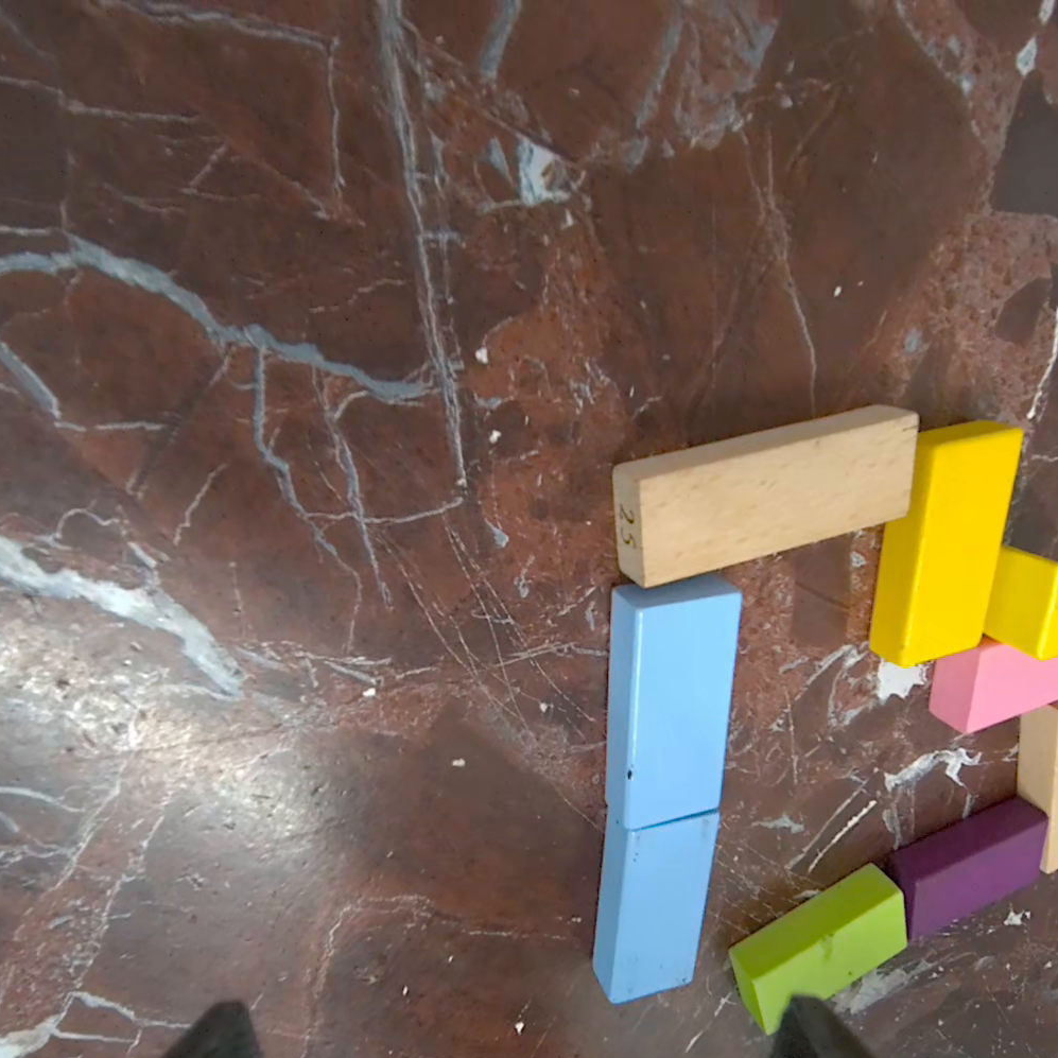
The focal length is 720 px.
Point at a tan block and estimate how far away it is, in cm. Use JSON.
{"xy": [766, 497], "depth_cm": 16.7}
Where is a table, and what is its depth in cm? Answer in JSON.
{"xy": [55, 661], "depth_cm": 14.4}
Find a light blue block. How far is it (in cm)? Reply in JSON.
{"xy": [671, 696], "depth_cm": 18.0}
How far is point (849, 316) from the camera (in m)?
0.174
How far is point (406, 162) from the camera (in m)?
0.132
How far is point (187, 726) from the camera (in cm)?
15.8
